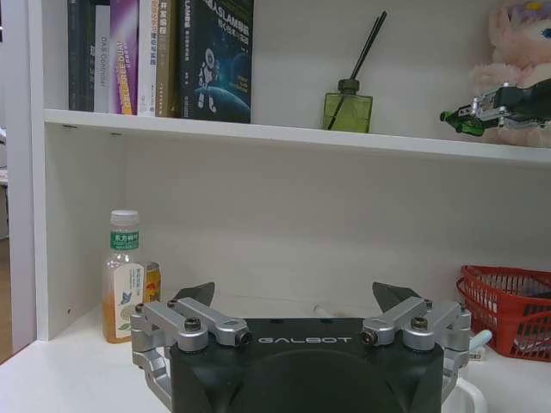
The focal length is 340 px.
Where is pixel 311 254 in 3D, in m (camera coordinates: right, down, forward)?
(0.073, 0.089, 0.720)

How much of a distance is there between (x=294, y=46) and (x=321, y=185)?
10.99 inches

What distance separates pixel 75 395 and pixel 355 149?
1.610 feet

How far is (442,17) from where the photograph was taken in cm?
64.3

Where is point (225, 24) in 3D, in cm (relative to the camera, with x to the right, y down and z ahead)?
(-8.8, -31.8, 56.9)

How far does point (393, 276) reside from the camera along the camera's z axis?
721 millimetres

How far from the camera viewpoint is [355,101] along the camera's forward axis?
0.632 metres

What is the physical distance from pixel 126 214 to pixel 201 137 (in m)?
0.164

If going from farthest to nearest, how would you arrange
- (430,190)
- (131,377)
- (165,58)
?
1. (430,190)
2. (165,58)
3. (131,377)

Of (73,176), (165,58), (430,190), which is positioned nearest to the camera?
(165,58)

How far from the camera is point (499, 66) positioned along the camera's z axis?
0.560m

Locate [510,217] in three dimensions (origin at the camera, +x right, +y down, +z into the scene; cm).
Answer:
(48.4, 1.0, 69.5)

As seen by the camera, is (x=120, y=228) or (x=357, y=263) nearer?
(x=120, y=228)

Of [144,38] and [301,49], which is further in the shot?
[301,49]

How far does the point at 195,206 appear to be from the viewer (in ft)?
2.342

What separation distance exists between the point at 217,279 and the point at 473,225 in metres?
0.551

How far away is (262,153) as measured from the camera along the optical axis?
0.692m

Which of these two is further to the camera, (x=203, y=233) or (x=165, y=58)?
(x=203, y=233)

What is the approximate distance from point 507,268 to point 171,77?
0.739 metres

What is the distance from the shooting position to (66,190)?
0.524 meters

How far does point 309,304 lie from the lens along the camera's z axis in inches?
28.55

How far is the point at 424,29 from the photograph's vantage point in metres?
0.648

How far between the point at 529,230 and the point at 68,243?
2.861 ft
